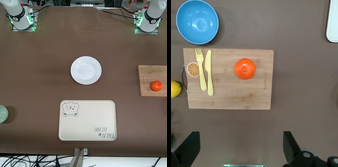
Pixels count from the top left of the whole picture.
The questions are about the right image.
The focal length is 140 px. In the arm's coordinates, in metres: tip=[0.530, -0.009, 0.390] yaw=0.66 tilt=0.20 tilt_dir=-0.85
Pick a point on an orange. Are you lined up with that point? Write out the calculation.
Orange: pixel (244, 69)
Going straight down, the gripper lands at: (246, 72)
Gap right in the image ≈ -0.006 m
Gap up in the image ≈ 0.011 m
Image right, in the arm's axes = (cos(yaw), sin(yaw)) = (cos(0.66), sin(0.66)) = (0.790, 0.613)
Image up, in the arm's axes = (-sin(yaw), cos(yaw)) = (-0.613, 0.790)
Move = gap right × image right + gap up × image up = -0.006 × (0.790, 0.613) + 0.011 × (-0.613, 0.790) = (-0.011, 0.005) m
Target = tip + move = (0.530, -0.009) + (-0.011, 0.005) = (0.519, -0.004) m
Distance to move = √((-0.011)² + 0.005²) = 0.012 m
Lined up (within 0.02 m)? 0.012 < 0.02, so yes
